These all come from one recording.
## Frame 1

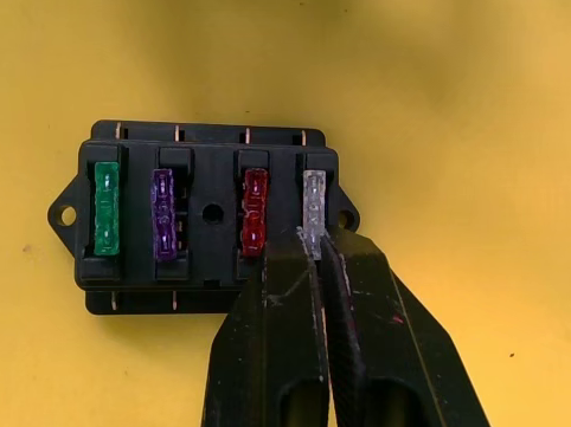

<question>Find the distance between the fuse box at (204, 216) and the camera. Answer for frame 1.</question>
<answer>about 4.4 in</answer>
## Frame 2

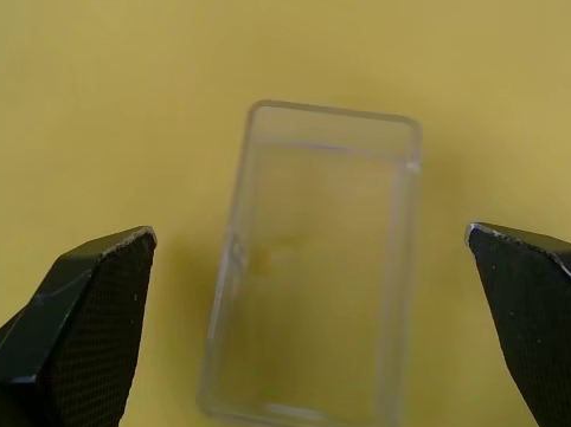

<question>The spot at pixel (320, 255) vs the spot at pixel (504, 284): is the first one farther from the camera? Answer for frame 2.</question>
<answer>yep</answer>
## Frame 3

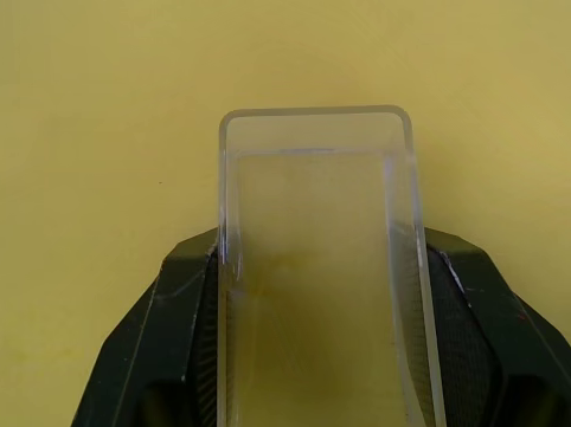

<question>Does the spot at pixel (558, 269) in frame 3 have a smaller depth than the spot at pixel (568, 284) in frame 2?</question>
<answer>nope</answer>
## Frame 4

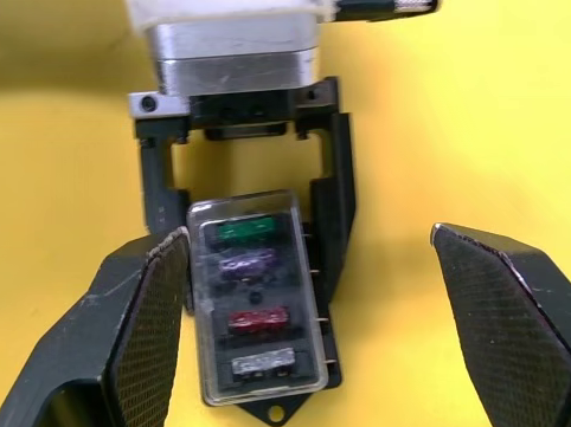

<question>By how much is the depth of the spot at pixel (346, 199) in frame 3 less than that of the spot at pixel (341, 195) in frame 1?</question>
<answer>1.1 in</answer>
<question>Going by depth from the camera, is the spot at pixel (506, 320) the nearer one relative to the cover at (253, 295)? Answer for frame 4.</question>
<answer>yep</answer>
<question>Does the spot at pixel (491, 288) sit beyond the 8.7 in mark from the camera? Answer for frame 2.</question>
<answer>nope</answer>
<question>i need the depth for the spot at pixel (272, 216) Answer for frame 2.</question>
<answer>about 4.4 in</answer>
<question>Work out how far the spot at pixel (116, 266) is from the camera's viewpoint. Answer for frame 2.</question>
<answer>about 3.1 in</answer>
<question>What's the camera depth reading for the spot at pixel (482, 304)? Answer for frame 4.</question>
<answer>about 3.3 in</answer>
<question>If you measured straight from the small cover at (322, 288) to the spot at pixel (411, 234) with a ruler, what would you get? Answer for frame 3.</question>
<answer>about 0.8 in</answer>
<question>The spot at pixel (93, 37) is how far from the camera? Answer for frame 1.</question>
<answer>about 5.1 in</answer>
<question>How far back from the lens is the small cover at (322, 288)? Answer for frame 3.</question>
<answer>about 3.7 in</answer>
